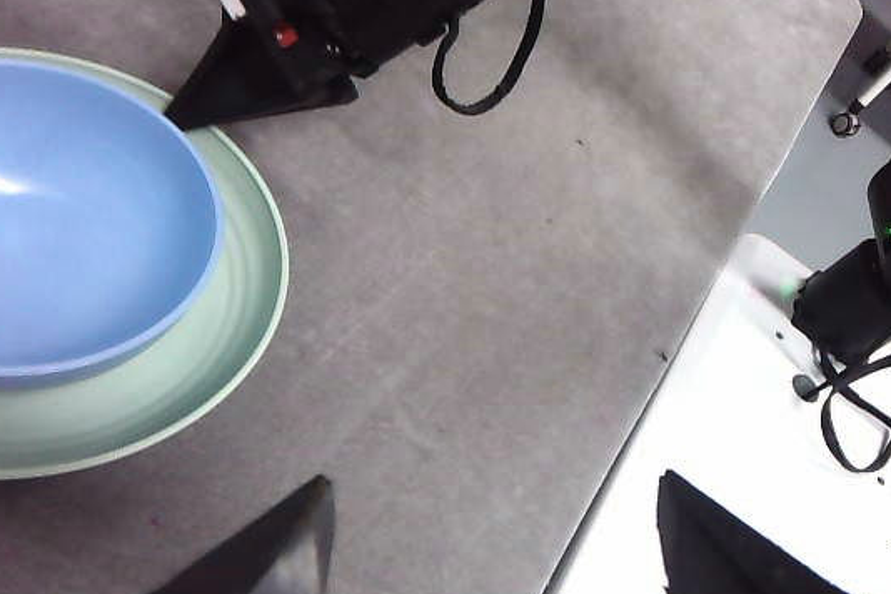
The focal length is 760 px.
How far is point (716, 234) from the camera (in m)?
0.527
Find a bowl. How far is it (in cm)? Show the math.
Pixel: (54, 212)
Edge pixels: (86, 75), (86, 376)
Size in the image = 376 - 75 = 301 px
True size ≈ 12.5 cm
Depth = focal length × true size / size in the image = 760 × 12.5 / 301 = 31.6 cm
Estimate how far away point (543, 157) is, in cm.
49.2
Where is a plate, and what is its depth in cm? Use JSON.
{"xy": [234, 314], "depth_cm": 33.4}
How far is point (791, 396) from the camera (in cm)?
47.5
